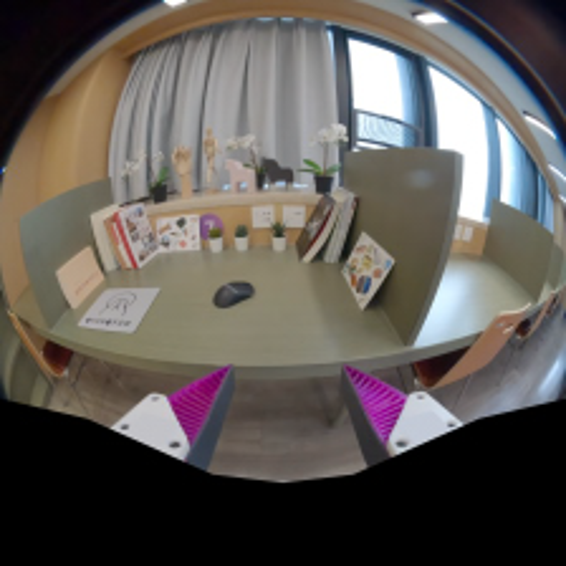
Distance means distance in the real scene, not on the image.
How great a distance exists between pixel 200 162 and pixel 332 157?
71.1 centimetres

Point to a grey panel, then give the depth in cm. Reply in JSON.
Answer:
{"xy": [405, 216], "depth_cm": 39.2}

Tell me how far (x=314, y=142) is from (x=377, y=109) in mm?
805

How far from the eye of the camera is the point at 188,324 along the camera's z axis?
1.539 feet

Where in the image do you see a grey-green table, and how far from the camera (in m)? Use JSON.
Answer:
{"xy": [291, 334], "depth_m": 0.451}

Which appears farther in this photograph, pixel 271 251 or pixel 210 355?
pixel 271 251

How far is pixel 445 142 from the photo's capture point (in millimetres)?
973

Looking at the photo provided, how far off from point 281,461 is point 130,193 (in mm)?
1687

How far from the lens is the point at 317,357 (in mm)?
397

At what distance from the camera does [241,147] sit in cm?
82.5

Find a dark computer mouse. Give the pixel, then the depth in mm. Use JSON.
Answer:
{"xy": [233, 294], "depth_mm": 532}

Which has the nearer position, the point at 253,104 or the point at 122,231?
the point at 122,231

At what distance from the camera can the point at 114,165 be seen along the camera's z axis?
2.838ft

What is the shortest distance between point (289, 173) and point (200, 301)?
620mm

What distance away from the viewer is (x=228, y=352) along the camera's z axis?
1.330 feet

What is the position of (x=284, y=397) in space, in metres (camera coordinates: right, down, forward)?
(0.004, 0.622, 1.077)

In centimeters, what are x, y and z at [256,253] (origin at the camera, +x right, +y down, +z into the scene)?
(-10.0, -10.5, 81.4)

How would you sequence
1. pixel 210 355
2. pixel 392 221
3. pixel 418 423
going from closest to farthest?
pixel 418 423, pixel 210 355, pixel 392 221

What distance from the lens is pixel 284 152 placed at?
41.25 inches

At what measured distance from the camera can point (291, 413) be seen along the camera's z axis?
3.261ft
